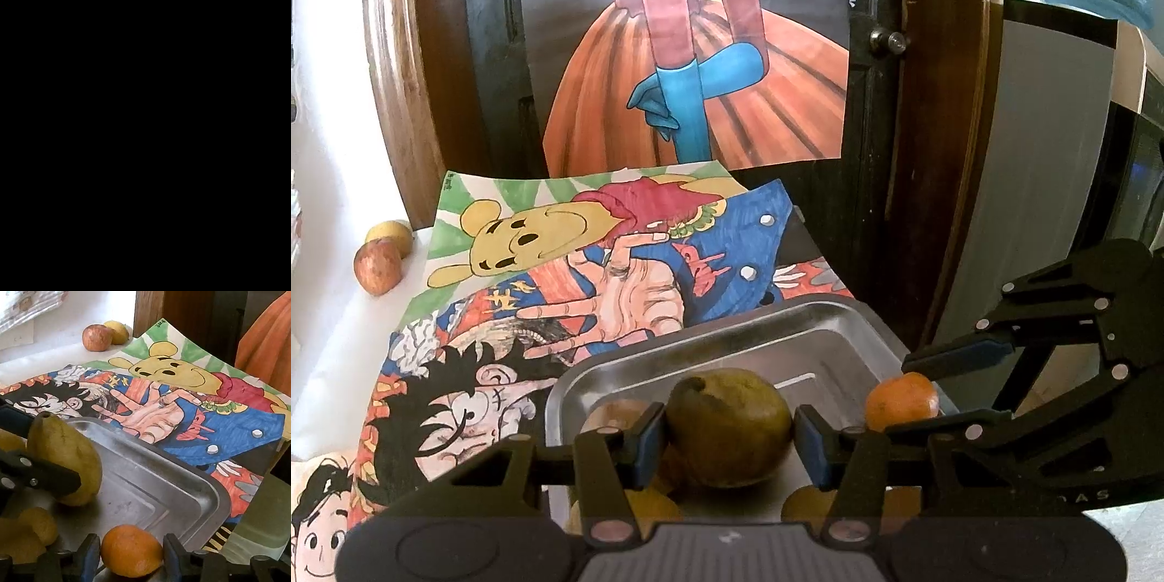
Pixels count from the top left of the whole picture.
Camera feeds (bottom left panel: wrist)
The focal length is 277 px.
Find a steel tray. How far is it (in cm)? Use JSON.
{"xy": [188, 486], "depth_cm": 23.3}
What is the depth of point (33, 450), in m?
0.179
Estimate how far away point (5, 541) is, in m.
0.132
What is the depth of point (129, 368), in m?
0.473
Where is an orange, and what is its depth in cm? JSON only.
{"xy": [131, 550], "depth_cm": 13.2}
